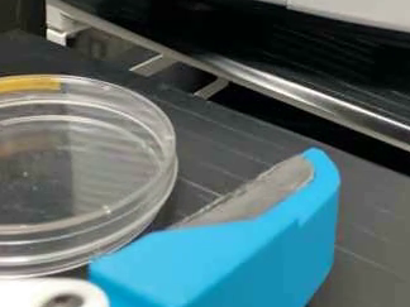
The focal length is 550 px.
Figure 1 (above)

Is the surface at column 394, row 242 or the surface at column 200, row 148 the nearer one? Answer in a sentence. From the camera's viewpoint, the closer of the surface at column 394, row 242 and the surface at column 200, row 148 is the surface at column 394, row 242.
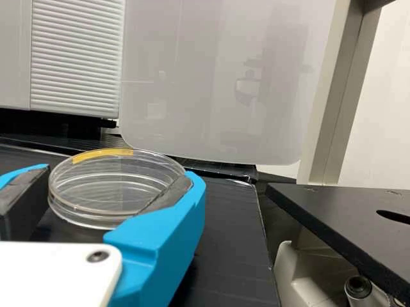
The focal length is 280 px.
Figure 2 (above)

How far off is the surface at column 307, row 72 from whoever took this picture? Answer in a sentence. From the lens, the surface at column 307, row 72 is about 11.3 inches away.
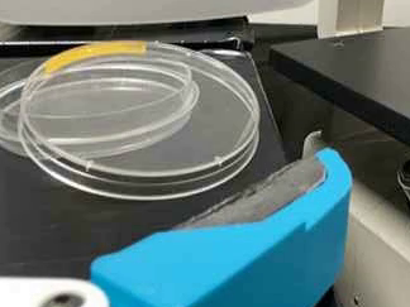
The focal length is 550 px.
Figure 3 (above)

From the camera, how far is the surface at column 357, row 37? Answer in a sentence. Judging by eye, the surface at column 357, row 37 is 12.2 inches from the camera.
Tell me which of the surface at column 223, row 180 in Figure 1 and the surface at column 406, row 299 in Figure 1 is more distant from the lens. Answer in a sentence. Checking the surface at column 223, row 180 in Figure 1 against the surface at column 406, row 299 in Figure 1, the farther from the camera turns out to be the surface at column 223, row 180 in Figure 1.
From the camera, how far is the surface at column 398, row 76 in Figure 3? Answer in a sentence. The z-distance from the camera to the surface at column 398, row 76 in Figure 3 is 9.9 inches.
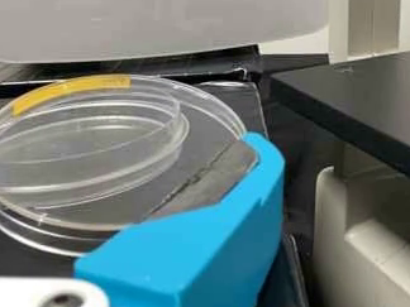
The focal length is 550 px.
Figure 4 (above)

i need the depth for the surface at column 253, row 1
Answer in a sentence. The picture puts the surface at column 253, row 1 at a depth of 15.6 inches.
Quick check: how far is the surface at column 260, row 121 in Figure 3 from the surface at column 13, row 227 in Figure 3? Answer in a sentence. Taking depth into account, the surface at column 260, row 121 in Figure 3 and the surface at column 13, row 227 in Figure 3 are 4.4 inches apart.
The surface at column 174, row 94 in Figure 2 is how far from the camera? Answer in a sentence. The surface at column 174, row 94 in Figure 2 appears at a camera distance of 11.7 inches.
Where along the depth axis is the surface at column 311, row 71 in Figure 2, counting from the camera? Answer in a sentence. Judging by eye, the surface at column 311, row 71 in Figure 2 is 11.3 inches from the camera.
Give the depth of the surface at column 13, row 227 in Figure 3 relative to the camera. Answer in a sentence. The range from the camera to the surface at column 13, row 227 in Figure 3 is 7.7 inches.
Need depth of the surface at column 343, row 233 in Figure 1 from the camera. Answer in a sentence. The distance from the camera to the surface at column 343, row 233 in Figure 1 comes out to 6.5 inches.
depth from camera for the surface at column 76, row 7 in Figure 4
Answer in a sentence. From the lens, the surface at column 76, row 7 in Figure 4 is about 15.0 inches away.
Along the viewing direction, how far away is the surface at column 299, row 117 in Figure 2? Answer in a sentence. Judging by eye, the surface at column 299, row 117 in Figure 2 is 11.9 inches from the camera.
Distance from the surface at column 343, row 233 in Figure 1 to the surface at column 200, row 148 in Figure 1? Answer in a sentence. The estimated distance from the surface at column 343, row 233 in Figure 1 to the surface at column 200, row 148 in Figure 1 is 2.3 inches.
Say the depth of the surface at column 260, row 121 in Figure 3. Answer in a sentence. Judging by eye, the surface at column 260, row 121 in Figure 3 is 10.0 inches from the camera.
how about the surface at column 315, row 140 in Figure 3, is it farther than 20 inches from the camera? no
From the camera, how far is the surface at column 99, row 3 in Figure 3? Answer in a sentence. The distance from the camera to the surface at column 99, row 3 in Figure 3 comes out to 16.1 inches.
